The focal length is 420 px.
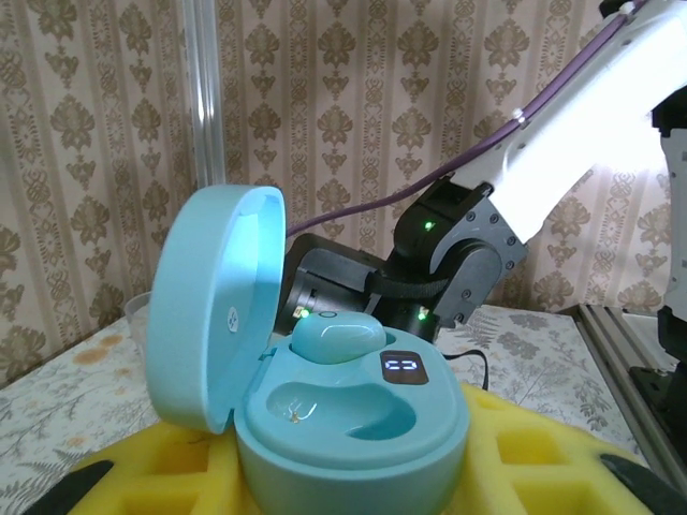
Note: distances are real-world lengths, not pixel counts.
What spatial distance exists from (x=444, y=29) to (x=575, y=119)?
0.50m

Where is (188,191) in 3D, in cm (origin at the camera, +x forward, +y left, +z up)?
(81.7, 31.1, 13.1)

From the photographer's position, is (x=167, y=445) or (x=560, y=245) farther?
(x=560, y=245)

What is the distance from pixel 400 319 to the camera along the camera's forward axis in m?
0.28

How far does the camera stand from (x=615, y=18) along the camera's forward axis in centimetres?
28.4

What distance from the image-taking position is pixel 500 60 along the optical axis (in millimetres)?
672

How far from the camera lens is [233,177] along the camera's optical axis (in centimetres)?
85.8

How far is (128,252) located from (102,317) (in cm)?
11.0

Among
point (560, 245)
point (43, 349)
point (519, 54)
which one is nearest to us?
point (43, 349)

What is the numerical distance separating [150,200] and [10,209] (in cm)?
24.0

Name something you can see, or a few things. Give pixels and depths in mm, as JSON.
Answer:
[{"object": "small display", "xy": [405, 366], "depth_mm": 81}, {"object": "light-blue charging case", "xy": [354, 451], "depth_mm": 56}]

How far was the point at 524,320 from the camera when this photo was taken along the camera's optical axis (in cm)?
69.2

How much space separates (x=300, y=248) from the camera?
0.27 m

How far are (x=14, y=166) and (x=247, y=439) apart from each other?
1.937ft

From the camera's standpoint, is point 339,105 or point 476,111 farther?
point 339,105

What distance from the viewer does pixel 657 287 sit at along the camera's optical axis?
714 millimetres

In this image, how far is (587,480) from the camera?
0.183 feet

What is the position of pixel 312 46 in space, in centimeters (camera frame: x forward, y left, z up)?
(73.8, 6.1, 37.6)
